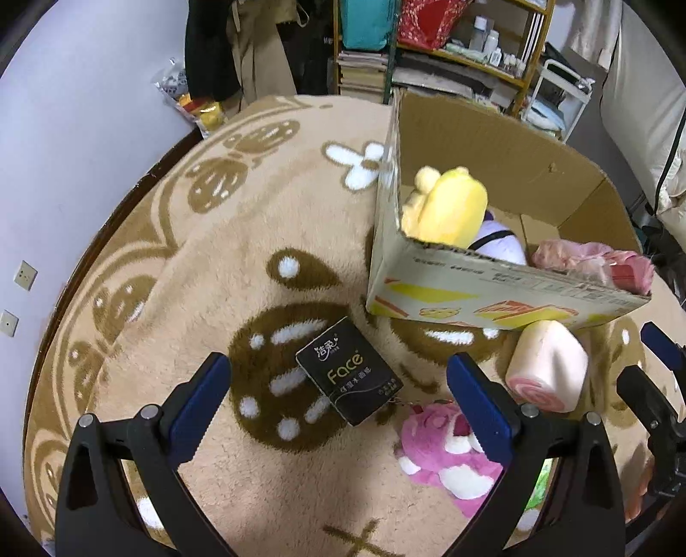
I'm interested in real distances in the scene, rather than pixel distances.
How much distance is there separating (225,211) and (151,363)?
161 mm

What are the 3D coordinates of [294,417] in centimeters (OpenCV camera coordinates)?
(-3.3, 10.2, 17.5)

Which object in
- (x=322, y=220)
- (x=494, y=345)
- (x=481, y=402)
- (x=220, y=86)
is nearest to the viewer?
(x=481, y=402)

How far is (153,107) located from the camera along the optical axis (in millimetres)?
658

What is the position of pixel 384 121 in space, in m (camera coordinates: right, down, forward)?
(0.066, -0.234, 0.336)

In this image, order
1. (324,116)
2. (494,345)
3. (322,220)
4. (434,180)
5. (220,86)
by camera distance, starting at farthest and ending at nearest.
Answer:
(220,86) > (324,116) > (322,220) > (494,345) > (434,180)

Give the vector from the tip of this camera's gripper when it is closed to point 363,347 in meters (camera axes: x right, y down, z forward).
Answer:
(0.017, 0.011, 0.044)

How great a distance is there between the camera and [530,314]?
0.506 ft

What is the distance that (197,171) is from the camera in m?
0.301

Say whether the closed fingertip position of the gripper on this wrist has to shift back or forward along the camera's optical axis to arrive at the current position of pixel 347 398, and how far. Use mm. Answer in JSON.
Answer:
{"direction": "forward", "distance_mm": 29}

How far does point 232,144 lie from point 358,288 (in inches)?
11.50

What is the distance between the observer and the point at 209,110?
766 mm

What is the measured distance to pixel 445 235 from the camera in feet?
0.426

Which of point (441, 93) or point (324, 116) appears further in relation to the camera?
point (441, 93)

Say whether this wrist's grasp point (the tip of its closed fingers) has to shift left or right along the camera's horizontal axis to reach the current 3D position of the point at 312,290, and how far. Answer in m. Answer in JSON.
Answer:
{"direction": "left", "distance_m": 0.021}

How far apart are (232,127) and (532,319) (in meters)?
0.478

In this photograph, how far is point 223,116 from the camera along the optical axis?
31.85 inches

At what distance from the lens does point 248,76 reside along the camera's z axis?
717 mm

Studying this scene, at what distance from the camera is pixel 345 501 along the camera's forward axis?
0.479 ft

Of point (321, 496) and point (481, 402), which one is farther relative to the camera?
point (321, 496)

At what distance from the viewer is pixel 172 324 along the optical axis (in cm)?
19.6

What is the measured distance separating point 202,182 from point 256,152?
0.081 metres

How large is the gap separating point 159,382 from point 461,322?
0.255 meters

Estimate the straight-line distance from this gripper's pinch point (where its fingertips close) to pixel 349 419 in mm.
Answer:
63

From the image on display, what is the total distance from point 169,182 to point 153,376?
266 mm

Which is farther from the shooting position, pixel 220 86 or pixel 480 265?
pixel 220 86

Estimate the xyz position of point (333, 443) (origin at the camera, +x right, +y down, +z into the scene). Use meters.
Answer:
(-0.004, 0.121, 0.168)
